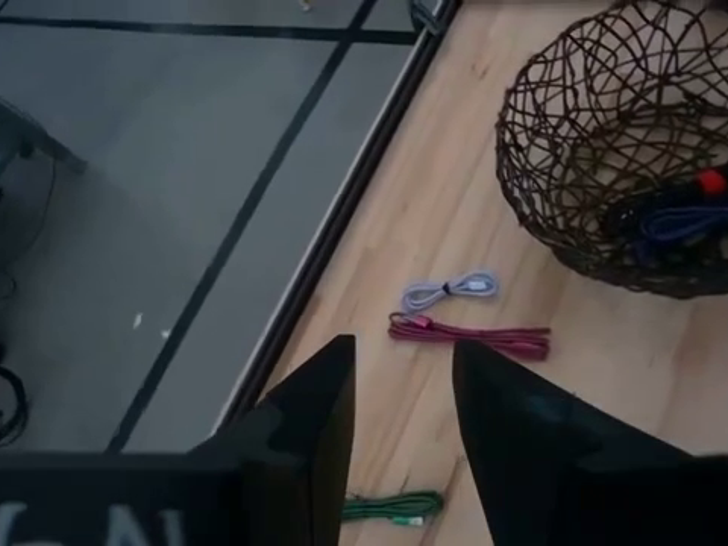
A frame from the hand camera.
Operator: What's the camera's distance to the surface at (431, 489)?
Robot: It's 18.3 inches away.
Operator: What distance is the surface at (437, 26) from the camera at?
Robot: Maybe 27.6 inches.
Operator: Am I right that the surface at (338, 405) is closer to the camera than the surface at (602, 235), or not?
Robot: yes
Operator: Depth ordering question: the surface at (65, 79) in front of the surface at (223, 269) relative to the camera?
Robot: no
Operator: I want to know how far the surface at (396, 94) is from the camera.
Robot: Approximately 26.7 inches.
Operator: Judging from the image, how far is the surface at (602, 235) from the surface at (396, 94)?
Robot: Best guess: 13.4 inches.
